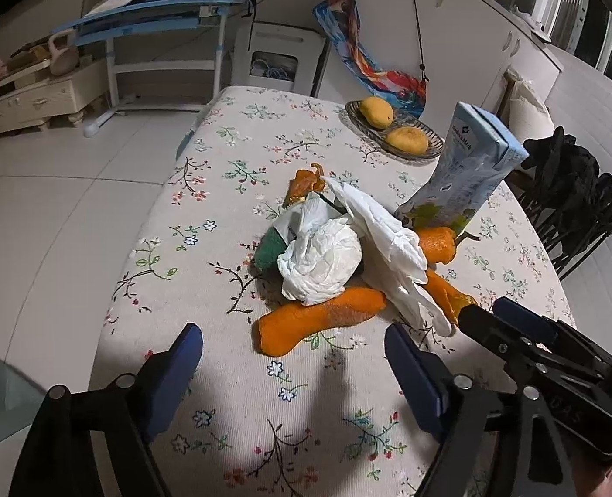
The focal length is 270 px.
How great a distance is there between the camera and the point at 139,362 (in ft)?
0.361

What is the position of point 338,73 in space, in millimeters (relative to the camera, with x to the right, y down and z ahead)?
(146, -737, 959)

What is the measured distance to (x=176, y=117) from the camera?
106.4cm

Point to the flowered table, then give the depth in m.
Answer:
(189, 216), 0.176 m

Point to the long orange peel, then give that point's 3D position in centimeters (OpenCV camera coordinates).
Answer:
(316, 318), at (0.5, 3.7, 13.8)

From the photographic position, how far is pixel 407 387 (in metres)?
0.082

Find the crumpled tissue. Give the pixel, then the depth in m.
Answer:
(322, 264), 0.137 m

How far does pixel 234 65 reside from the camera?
0.922 metres

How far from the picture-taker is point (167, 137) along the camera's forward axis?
95.3cm

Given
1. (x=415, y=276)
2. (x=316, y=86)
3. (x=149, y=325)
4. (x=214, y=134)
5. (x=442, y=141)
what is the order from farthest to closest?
(x=316, y=86)
(x=442, y=141)
(x=214, y=134)
(x=415, y=276)
(x=149, y=325)

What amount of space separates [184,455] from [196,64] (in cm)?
130.5

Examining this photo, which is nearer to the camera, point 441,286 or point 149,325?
point 149,325

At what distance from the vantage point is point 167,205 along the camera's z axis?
0.177 metres

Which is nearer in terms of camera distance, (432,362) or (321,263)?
(432,362)

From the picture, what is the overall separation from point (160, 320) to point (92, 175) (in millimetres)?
980

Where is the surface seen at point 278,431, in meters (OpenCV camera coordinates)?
(-0.013, 0.089, 0.109)

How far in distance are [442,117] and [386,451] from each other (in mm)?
1388

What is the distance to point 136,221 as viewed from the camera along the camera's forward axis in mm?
681

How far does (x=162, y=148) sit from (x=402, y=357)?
1.104 m

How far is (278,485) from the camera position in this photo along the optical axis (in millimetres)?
91
